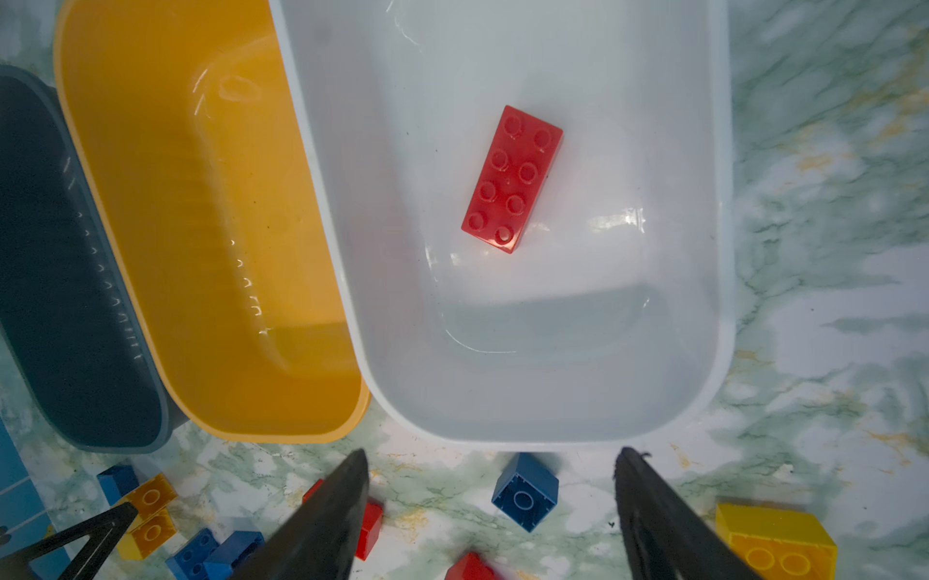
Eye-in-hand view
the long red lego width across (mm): 32
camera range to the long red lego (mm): 167
